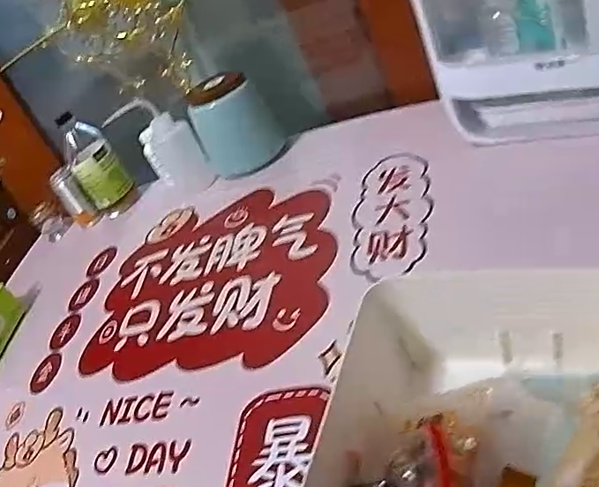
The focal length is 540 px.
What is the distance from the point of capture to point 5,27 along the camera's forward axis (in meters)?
0.79

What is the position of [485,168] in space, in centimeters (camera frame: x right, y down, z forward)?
(20.0, -8.8, 56.8)

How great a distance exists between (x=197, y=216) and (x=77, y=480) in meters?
0.39

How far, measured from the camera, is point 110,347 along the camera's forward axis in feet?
1.97

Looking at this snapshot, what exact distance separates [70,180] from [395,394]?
71.1 cm

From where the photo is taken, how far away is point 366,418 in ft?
1.07

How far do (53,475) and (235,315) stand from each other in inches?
10.13

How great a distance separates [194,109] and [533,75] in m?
0.44

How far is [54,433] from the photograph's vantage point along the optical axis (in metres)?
0.53

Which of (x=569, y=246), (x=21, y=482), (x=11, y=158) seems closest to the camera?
(x=569, y=246)

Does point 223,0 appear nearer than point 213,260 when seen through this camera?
No

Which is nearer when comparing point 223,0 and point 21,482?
point 21,482

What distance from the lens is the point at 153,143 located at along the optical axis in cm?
77.3

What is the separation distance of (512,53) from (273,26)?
0.38m

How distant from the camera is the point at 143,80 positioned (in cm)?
85.1

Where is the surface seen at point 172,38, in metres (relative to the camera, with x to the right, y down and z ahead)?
(-0.199, -0.324, 0.782)

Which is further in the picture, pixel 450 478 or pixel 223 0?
pixel 223 0

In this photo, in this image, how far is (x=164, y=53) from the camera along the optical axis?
0.80 metres

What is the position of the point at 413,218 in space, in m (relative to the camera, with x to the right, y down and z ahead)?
(0.115, -0.028, 0.548)

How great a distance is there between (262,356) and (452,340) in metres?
0.18

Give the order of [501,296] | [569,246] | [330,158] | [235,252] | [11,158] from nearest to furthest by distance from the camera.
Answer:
[501,296], [569,246], [235,252], [330,158], [11,158]

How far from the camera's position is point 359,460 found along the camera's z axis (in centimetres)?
30.9

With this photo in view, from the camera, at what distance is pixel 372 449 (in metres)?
0.31
